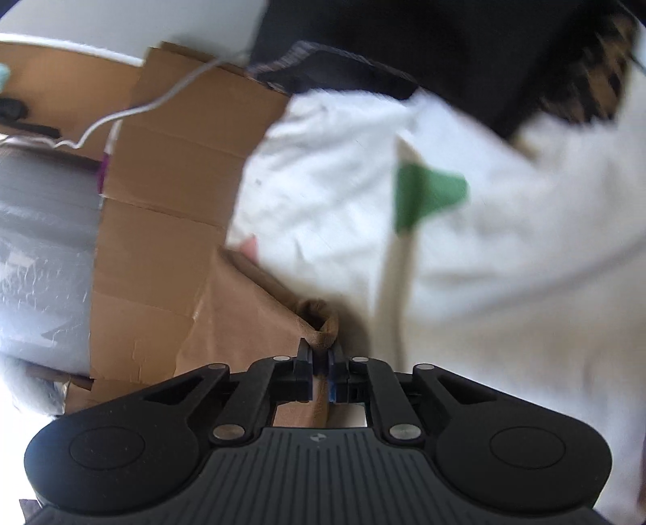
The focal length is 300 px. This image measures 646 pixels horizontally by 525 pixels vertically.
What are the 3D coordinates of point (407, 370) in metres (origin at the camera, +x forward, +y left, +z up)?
(0.139, -0.043, -0.048)

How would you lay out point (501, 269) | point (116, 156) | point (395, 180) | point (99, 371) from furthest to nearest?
point (99, 371) → point (116, 156) → point (395, 180) → point (501, 269)

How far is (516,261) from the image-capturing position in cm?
10.5

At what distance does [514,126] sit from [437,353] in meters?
0.115

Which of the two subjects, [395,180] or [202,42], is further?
[202,42]

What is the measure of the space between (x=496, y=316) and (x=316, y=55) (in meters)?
0.145

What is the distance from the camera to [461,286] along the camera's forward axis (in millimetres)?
125

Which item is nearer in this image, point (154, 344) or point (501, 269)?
point (501, 269)

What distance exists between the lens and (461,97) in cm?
11.2

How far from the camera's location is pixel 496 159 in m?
0.114

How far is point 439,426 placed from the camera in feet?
0.203

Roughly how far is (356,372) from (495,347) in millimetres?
61

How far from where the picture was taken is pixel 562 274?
8.6 cm

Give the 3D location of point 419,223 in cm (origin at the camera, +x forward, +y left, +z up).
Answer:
(15.2, -5.2, 2.7)

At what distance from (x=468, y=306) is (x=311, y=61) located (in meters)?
0.143

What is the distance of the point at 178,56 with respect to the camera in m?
0.260

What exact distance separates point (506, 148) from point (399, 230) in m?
0.072

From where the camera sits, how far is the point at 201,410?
0.212 feet

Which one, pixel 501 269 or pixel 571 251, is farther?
pixel 501 269

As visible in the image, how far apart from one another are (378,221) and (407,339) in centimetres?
7.1

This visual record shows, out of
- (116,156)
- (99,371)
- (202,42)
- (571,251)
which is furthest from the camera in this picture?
(99,371)

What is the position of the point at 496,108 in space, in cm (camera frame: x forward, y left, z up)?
(10.5, -8.1, 7.6)

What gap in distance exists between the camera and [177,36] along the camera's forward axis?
251mm
